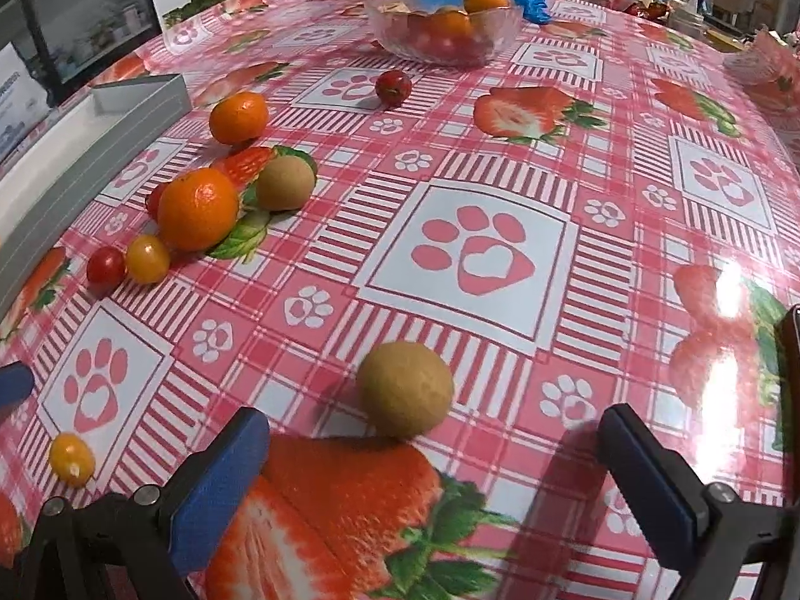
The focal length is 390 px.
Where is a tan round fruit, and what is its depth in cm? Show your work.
Pixel: (404, 382)
Opposite edges: (391, 342), (421, 434)
Size in the image = sqrt((421 - 391)**2 + (434 - 342)**2) = 97 px
Physical size ~ 2.5 cm
Depth = focal length * physical size / size in the image = 390 * 2.5 / 97 = 10.1 cm
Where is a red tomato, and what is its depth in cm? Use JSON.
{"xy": [104, 271], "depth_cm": 13.8}
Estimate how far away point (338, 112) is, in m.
0.224
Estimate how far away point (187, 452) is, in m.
0.108
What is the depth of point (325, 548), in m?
0.092
